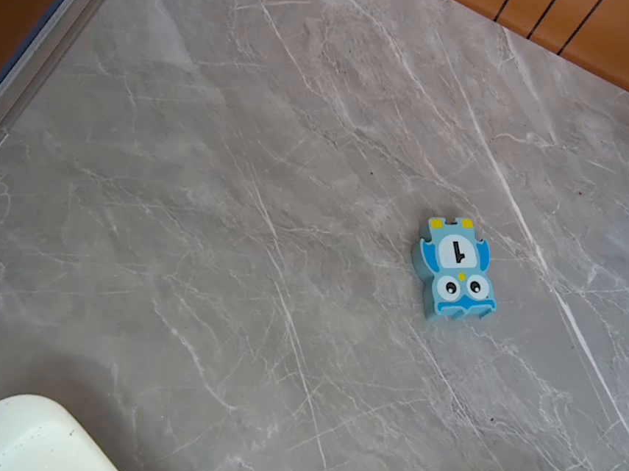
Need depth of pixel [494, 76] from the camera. 17.9 in.
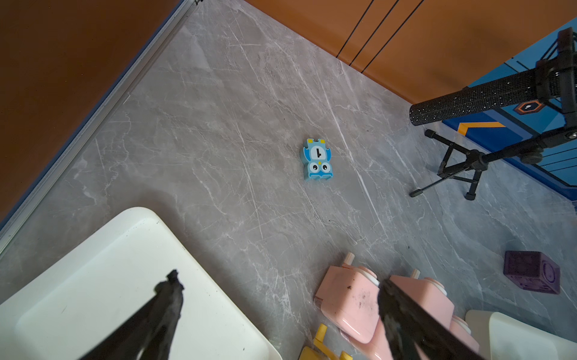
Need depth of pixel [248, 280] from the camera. 11.5 in.
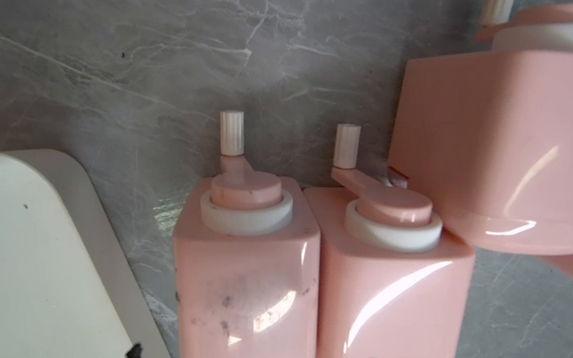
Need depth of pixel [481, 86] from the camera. 4.6 in.
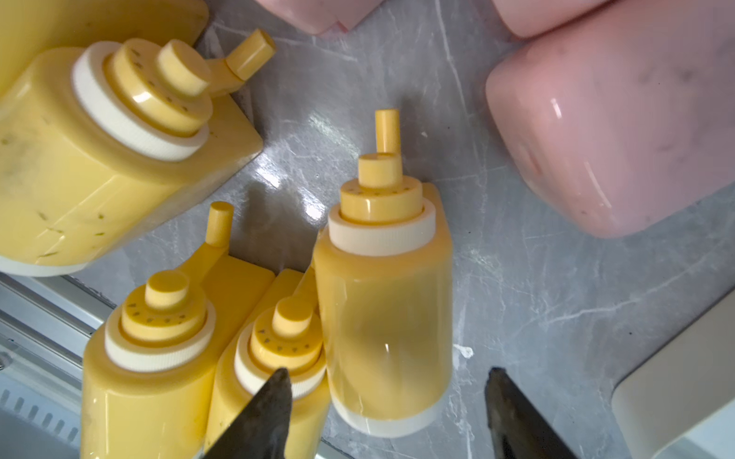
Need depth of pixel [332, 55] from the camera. 5.7 in.
